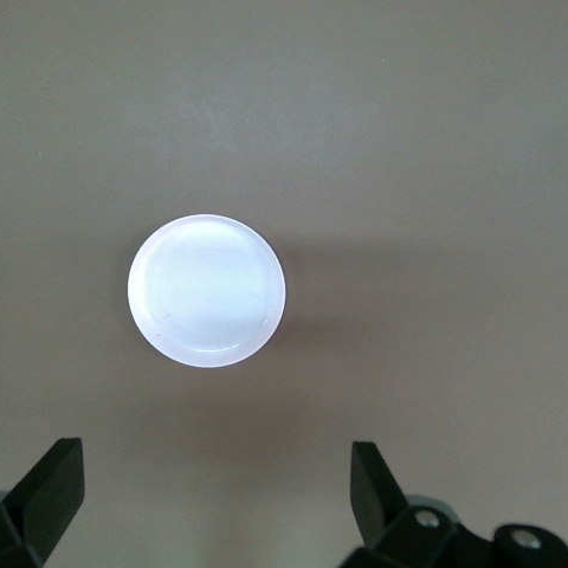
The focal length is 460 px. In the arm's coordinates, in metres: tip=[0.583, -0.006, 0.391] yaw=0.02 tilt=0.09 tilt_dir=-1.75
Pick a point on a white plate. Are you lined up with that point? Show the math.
White plate: at (205, 283)
Where the gripper would land: (244, 270)
Error right in the image ≈ -0.046 m
Error up in the image ≈ -0.014 m
Image right, in the arm's axes = (cos(yaw), sin(yaw)) = (cos(0.02), sin(0.02)) = (1.000, 0.020)
Image up, in the arm's axes = (-sin(yaw), cos(yaw)) = (-0.020, 1.000)
Move = error right × image right + error up × image up = -0.046 × (1.000, 0.020) + (-0.014) × (-0.020, 1.000) = (-0.046, -0.015) m
Goal = tip + move = (0.583, -0.006) + (-0.046, -0.015) = (0.537, -0.021) m
Length of the move = √((-0.046)² + (-0.015)²) = 0.048 m
Lined up (within 0.02 m)? 0.048 ≥ 0.02, so no
